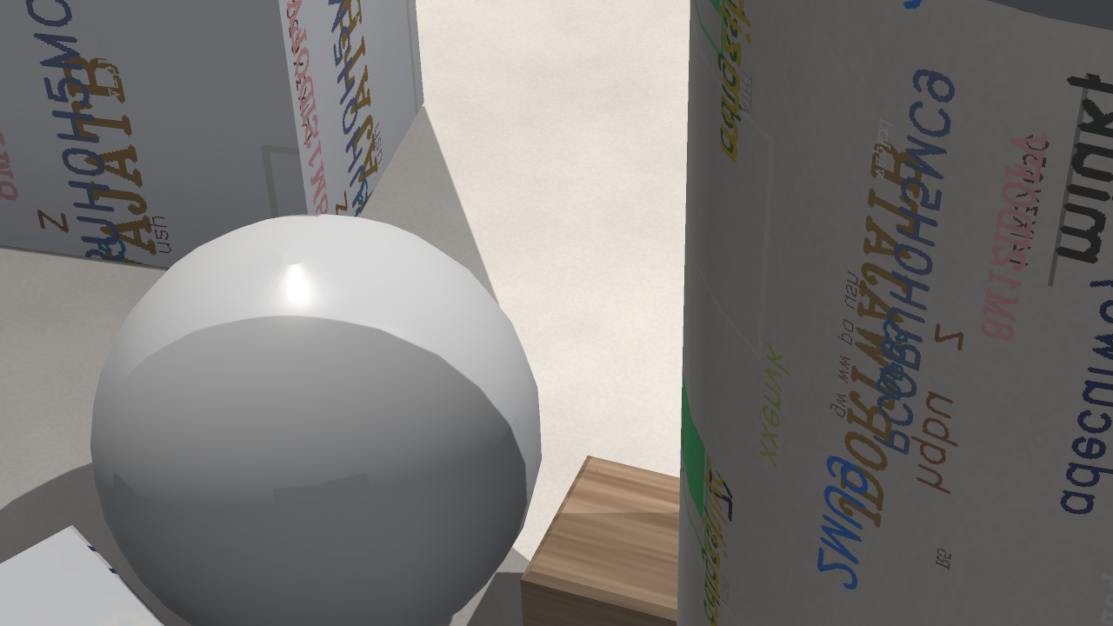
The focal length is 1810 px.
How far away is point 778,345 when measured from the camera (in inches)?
6.19

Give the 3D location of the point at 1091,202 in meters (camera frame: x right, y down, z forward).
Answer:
(0.038, -0.008, 0.127)

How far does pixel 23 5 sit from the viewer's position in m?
0.329

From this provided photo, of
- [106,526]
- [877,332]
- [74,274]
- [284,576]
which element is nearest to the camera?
[877,332]

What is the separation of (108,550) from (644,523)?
0.095 m

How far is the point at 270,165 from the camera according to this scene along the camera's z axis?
33.8cm

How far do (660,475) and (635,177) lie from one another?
0.123 m

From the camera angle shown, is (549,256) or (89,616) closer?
(89,616)

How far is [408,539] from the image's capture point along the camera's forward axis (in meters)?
0.245

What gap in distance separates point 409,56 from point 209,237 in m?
0.067

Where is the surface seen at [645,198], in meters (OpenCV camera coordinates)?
(0.019, -0.024, 0.376)

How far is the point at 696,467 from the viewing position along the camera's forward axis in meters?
0.186

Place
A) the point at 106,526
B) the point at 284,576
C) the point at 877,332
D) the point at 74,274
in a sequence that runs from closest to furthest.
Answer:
the point at 877,332
the point at 284,576
the point at 106,526
the point at 74,274

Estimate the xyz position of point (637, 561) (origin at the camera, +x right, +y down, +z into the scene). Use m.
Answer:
(0.012, 0.035, 0.258)

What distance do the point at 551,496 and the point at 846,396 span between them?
159 millimetres

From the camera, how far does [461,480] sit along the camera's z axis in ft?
0.810

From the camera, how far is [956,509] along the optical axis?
15.0 cm

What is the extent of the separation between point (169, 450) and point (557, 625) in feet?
0.201

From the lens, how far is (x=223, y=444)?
0.239m

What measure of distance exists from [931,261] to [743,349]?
0.029 metres

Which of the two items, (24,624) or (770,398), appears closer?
(770,398)

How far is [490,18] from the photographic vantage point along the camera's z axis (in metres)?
0.438
